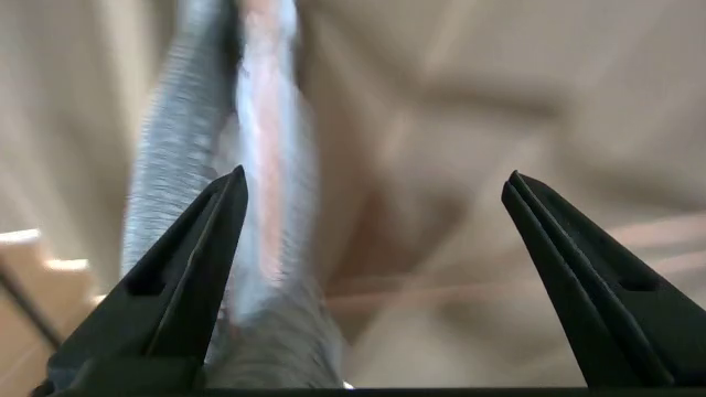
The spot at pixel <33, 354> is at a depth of 84 cm.
